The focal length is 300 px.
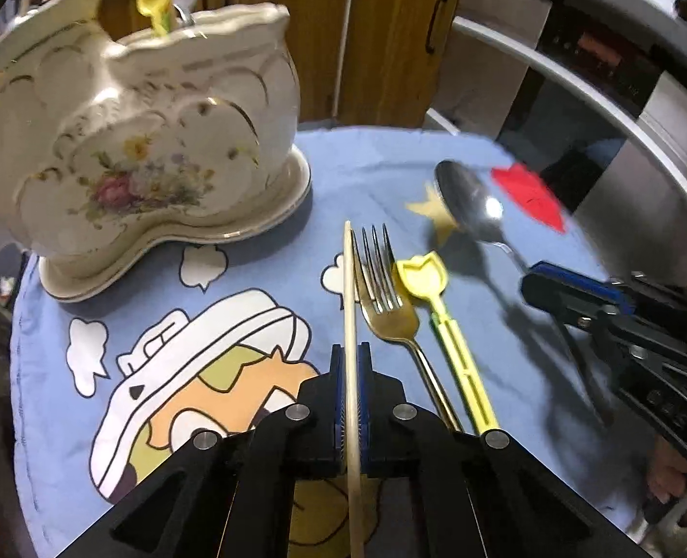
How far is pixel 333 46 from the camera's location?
76.6cm

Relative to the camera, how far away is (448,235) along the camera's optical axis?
0.181 metres

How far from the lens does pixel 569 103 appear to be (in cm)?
28.3

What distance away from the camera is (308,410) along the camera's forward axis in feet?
0.265

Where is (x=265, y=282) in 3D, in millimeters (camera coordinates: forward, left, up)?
(152, 40, -2)

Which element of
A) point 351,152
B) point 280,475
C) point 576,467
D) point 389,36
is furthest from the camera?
point 389,36

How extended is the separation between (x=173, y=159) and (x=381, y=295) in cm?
11.5

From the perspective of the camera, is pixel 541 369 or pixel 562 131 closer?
pixel 541 369

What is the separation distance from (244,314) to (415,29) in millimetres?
705

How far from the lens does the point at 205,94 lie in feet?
0.269

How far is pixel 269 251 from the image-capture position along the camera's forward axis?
0.530 ft

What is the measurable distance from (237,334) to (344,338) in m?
0.051

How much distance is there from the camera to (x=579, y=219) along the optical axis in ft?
1.128

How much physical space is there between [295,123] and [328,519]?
0.181 m

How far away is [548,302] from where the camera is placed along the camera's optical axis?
0.384 ft

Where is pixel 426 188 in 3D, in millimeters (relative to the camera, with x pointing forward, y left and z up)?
(200, -59, 65)

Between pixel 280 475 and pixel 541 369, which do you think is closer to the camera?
pixel 280 475
